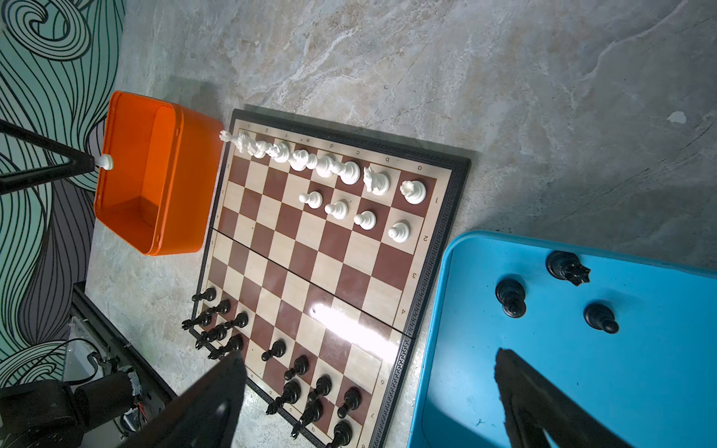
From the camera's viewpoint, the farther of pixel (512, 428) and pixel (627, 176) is pixel (627, 176).
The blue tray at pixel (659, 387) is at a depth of 0.157 m.
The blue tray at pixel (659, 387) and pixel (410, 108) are 0.253 m apart.
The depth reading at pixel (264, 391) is 0.283 m.
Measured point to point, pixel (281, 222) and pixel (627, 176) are 0.290 m apart.
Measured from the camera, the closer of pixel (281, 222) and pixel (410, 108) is pixel (410, 108).
